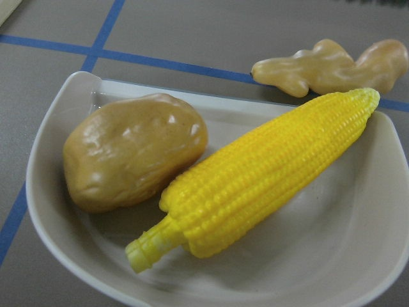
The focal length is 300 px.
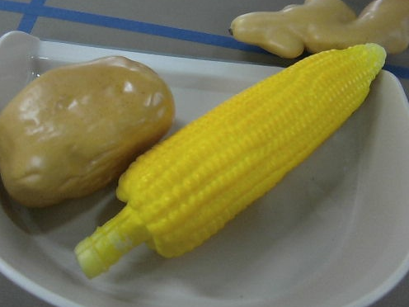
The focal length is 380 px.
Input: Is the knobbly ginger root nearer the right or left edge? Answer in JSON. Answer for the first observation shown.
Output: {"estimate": "right"}
